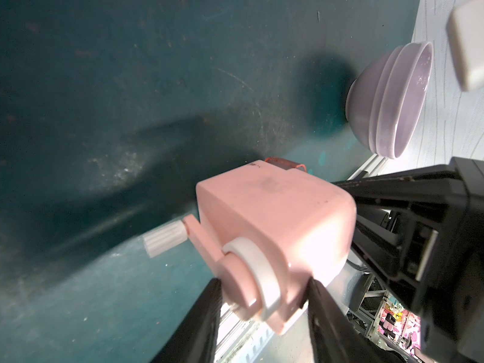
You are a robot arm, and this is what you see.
From the fingertips, the distance to the lilac bowl at x=388, y=100 comes to 20cm.
